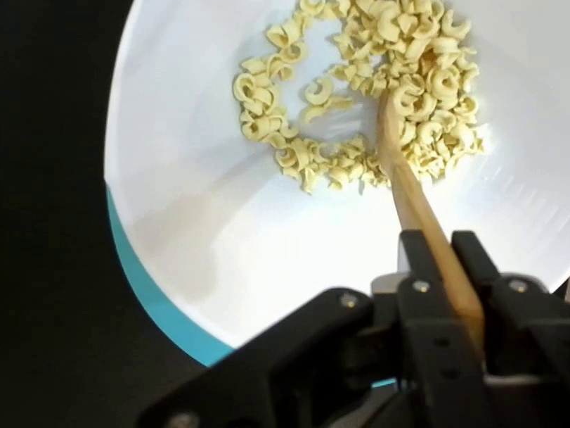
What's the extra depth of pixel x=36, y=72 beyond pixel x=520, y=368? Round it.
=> 27 cm
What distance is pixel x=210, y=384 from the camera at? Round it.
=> 10 cm
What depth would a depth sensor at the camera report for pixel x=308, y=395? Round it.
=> 11 cm
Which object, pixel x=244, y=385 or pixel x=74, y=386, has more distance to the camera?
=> pixel x=74, y=386
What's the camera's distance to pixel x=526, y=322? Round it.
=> 10 cm
